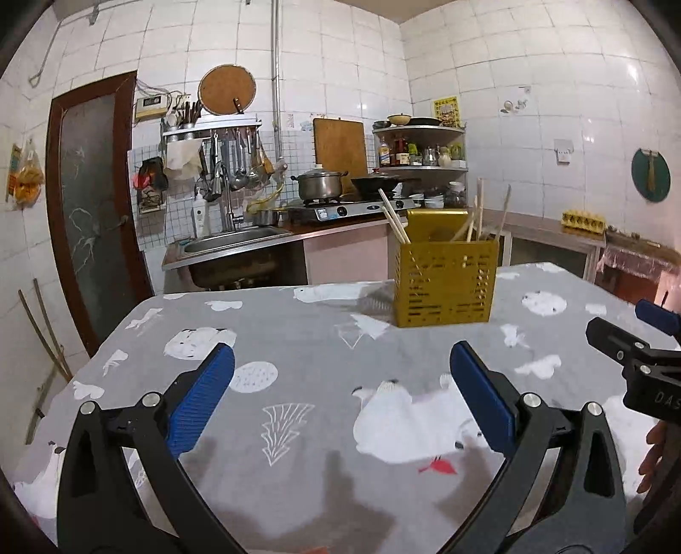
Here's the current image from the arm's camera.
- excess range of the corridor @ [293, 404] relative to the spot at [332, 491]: Corridor not found
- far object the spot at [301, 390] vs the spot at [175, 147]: The spot at [175, 147]
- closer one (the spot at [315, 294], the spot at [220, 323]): The spot at [220, 323]
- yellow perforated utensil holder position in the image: [445, 284]
